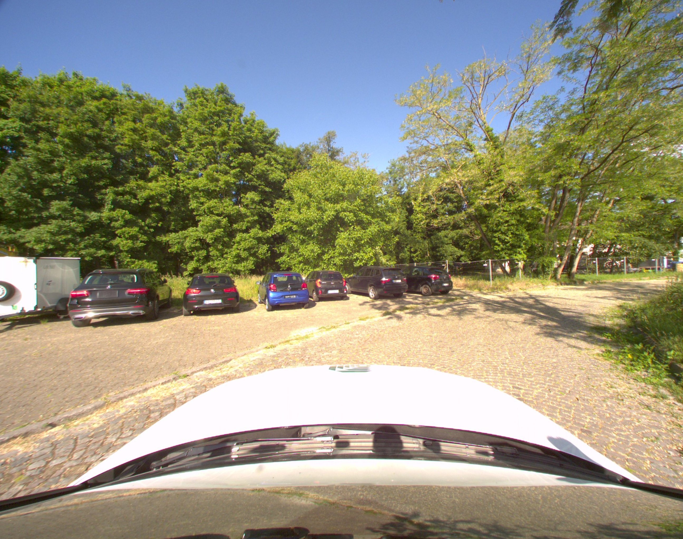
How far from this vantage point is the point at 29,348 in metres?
5.23

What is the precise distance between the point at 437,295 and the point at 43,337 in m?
14.6

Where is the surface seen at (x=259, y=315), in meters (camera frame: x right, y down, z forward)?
(-2.92, 1.59, 8.60)

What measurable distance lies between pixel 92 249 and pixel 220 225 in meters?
7.52

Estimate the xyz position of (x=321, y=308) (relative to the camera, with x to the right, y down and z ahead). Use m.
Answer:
(-0.97, 1.57, 10.03)

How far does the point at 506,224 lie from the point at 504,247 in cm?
166

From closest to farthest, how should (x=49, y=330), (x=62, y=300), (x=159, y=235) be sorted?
(x=49, y=330) → (x=62, y=300) → (x=159, y=235)

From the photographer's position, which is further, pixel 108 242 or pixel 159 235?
pixel 159 235

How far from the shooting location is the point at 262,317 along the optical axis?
8206mm

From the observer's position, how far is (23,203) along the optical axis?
16.1 metres

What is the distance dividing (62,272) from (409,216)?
42.4 m

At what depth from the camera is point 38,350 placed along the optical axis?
16.5ft

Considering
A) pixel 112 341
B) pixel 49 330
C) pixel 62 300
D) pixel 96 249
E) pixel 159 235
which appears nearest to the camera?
pixel 112 341

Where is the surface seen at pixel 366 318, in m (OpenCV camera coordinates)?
(0.62, 1.58, 8.06)

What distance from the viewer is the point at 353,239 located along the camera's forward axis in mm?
18944

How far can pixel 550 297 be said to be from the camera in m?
12.3

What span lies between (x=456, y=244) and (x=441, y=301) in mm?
34906

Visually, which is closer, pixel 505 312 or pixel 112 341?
pixel 112 341

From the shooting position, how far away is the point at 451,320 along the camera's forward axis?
24.2 ft

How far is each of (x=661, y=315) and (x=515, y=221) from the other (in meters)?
13.7

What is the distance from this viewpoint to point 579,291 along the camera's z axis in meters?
14.4

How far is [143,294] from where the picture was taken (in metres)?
7.38

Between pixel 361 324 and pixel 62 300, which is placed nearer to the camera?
pixel 361 324
